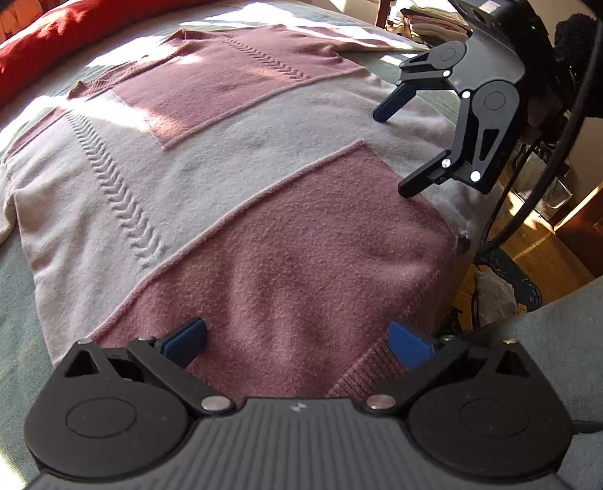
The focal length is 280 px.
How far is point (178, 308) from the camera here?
153 mm

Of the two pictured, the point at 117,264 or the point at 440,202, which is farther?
the point at 440,202

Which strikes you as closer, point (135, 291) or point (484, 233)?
point (135, 291)

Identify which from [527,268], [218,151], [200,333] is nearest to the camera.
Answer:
[200,333]

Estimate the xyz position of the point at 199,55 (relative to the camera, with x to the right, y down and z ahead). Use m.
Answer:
(-0.137, -0.277, 0.300)

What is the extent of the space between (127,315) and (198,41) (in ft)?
1.328

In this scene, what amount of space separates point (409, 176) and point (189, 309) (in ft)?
0.595

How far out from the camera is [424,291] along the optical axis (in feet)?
0.620

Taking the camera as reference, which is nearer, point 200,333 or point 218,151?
point 200,333

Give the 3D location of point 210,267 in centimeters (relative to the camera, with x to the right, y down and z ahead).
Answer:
(-5.4, 0.8, 16.9)

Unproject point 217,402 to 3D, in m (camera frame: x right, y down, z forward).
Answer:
(-0.020, 0.037, 0.061)

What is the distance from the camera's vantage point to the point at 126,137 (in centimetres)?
21.4

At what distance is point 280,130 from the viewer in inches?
9.10

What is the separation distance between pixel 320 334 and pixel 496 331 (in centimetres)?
26.0

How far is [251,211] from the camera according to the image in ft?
0.613

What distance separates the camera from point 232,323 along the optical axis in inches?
6.18

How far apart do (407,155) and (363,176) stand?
69 millimetres

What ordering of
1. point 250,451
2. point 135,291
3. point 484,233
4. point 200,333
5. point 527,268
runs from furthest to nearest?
point 527,268, point 484,233, point 135,291, point 200,333, point 250,451

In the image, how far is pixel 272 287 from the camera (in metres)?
0.167

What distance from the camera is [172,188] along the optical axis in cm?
19.3

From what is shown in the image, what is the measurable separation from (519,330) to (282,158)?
0.296 metres

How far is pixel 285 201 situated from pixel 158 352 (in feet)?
0.449

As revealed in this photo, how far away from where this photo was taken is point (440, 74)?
189mm
